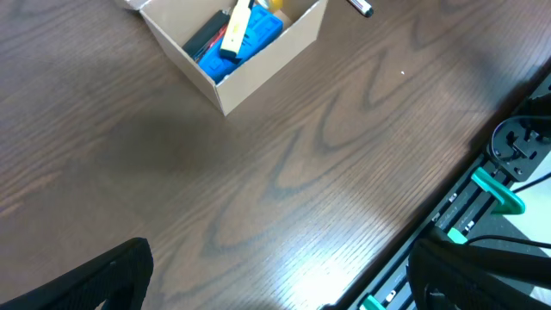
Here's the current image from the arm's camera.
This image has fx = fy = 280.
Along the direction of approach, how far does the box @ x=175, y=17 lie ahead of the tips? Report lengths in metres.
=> 0.35 m
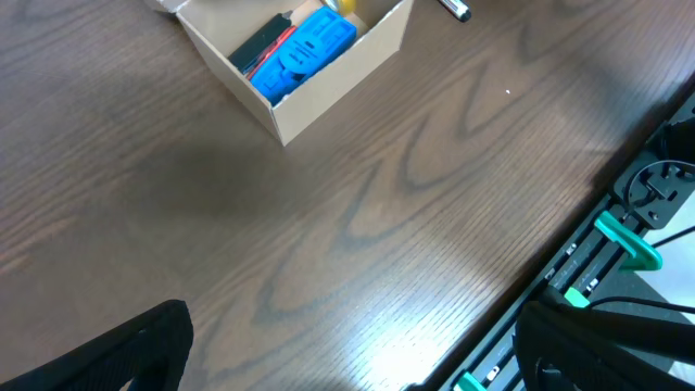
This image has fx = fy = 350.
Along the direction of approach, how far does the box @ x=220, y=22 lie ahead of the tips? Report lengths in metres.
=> 0.35 m
